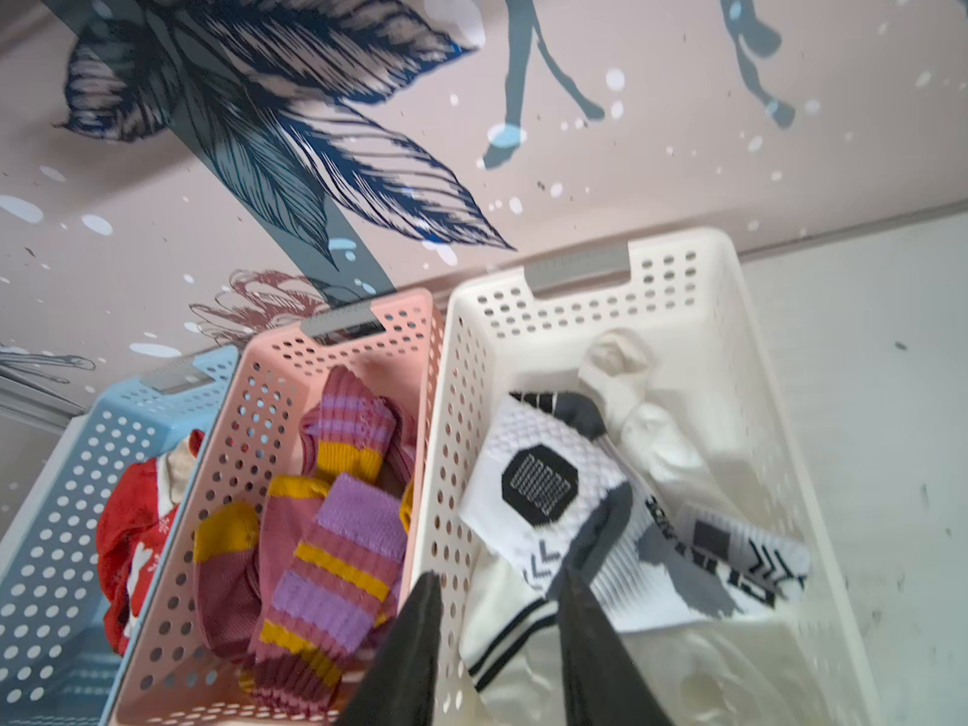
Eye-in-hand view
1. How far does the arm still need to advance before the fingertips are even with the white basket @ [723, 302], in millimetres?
Approximately 215 mm.
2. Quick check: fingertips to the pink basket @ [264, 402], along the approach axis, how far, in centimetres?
Approximately 28.4 cm.
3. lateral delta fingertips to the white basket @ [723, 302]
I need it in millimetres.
Right by 160 mm.
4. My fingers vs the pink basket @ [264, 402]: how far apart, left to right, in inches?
Left by 9.2 in.
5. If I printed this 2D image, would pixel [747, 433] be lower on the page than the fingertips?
No.
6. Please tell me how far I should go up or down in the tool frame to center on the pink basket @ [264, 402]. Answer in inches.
Down by 5.2 in.
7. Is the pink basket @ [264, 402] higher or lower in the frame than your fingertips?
Higher.
